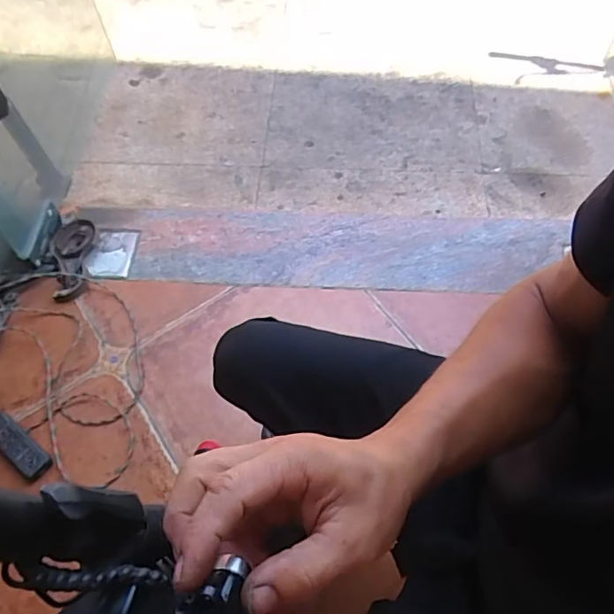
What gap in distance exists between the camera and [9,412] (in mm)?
979

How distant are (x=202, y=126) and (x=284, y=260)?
544 millimetres

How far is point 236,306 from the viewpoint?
1.084 m

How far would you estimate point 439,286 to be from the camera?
1.076m

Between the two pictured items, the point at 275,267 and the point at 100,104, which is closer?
the point at 275,267

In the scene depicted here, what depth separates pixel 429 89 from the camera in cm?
147.0

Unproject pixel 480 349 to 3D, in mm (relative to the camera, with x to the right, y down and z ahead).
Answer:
(123, 30, 369)

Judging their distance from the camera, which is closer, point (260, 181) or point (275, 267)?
point (275, 267)

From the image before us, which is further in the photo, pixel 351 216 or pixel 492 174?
pixel 492 174

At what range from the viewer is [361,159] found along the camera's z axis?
4.483 ft

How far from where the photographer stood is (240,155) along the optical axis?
137.4 centimetres

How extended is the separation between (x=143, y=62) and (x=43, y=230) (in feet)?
2.281

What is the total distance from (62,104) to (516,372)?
4.516ft

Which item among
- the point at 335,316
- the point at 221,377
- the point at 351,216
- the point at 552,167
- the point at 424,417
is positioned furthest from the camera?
the point at 552,167

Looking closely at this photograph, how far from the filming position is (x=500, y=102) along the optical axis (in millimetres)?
1440

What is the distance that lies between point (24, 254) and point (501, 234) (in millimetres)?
1001

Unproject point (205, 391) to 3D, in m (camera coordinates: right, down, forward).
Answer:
(-0.185, 0.156, 0.975)

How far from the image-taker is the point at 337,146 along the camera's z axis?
138.3cm

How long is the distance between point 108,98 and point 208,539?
4.821 ft

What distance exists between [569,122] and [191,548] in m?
1.533

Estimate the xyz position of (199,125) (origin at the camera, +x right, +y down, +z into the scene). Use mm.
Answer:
(-288, -489, 1431)

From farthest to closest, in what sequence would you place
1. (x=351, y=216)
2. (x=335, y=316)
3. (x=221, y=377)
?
(x=351, y=216) > (x=335, y=316) > (x=221, y=377)

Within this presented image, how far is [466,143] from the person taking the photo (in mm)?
1381
